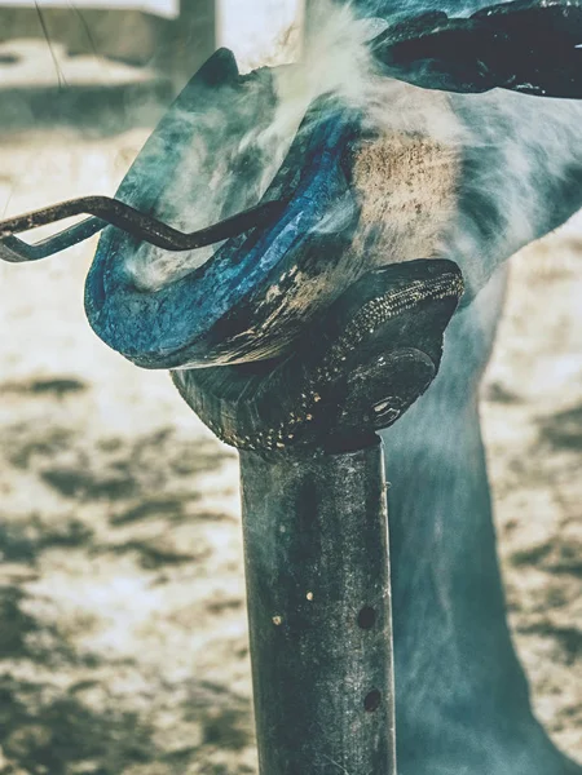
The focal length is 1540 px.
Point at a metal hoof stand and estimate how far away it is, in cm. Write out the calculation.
Position in the image: (321, 610)
Edges: (313, 452), (329, 773)
Apparent span = sqrt((329 - 313)^2 + (773 - 452)^2) = 321 px
Actual span: about 14.5 cm
Distance = focal length * actual span / apparent span = 1540 * 14.5 / 321 = 69.6 cm
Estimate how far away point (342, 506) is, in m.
0.684
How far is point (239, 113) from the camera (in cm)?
70.5
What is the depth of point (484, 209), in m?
0.709
